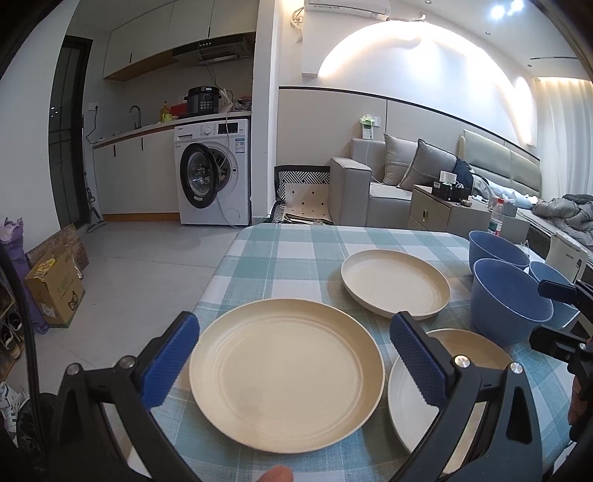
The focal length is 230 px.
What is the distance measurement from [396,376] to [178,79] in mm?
2731

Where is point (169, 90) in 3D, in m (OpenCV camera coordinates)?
(-1.324, -1.653, 1.720)

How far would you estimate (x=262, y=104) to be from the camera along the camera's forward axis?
139.5cm

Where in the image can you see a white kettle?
[567,256]

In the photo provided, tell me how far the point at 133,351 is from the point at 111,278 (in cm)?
66.2

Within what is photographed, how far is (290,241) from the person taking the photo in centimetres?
52.5

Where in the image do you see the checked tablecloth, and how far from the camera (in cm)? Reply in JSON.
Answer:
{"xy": [281, 252], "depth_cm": 47.3}

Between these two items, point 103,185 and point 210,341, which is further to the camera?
point 103,185

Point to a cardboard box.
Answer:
[55,289]

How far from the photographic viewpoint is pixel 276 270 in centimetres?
41.2

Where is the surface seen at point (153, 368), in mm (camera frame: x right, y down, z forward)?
(-50, 44, 61)

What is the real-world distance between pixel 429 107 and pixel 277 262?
2.407 m

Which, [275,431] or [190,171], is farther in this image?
[190,171]

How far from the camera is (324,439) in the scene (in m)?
0.141

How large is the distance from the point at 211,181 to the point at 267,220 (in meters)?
0.541

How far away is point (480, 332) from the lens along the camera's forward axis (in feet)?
0.770

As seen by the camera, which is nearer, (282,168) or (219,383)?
(219,383)

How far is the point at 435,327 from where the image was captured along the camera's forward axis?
10.81 inches

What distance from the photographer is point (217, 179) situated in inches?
53.44

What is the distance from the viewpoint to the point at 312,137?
6.418 ft
